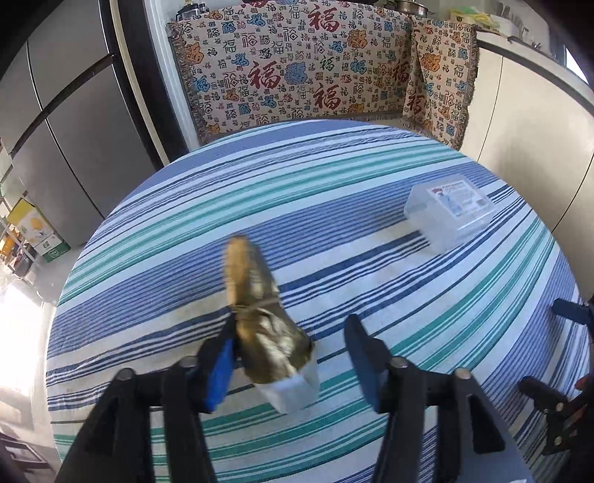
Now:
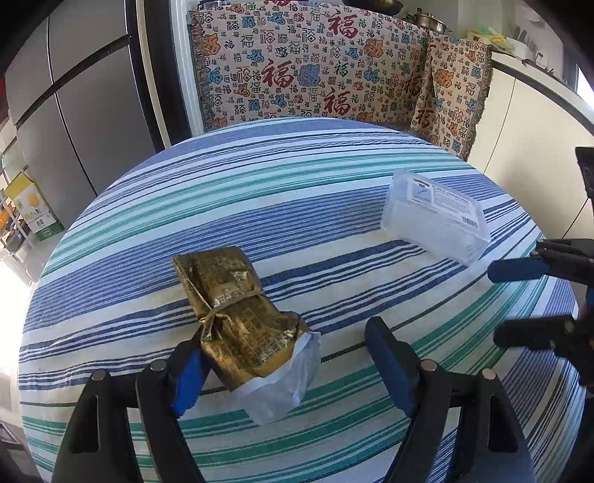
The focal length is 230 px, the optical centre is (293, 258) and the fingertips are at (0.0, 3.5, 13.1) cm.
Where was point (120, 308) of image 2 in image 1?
[137, 330]
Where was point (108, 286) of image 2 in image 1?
[124, 311]
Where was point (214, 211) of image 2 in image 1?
[214, 231]
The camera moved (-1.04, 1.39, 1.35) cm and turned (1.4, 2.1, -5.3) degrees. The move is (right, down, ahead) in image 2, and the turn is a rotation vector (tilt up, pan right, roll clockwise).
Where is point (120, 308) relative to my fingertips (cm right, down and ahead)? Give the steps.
Same point in image 1: (137, 330)
Lens distortion: too large to triangulate
Depth ≈ 13.1 cm
Right of the camera ≈ -12.9 cm
Down from the camera ≈ 3.7 cm
From the fingertips = (right, down, depth) - fingertips = (-12.9, 3.7, 13.1) - (0.0, 3.5, 13.1) = (-12.9, 0.2, 0.0) cm
Between the fingers? no
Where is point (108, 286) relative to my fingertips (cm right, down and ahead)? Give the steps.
Same point in image 1: (124, 311)
Lens distortion: too large to triangulate
Depth ≈ 14.2 cm
Right of the camera ≈ -15.2 cm
Down from the camera ≈ 2.3 cm
From the fingertips = (right, down, depth) - fingertips = (-15.2, 2.3, 14.2) - (0.0, 3.5, 13.1) = (-15.2, -1.2, 1.1) cm
Between the fingers? no
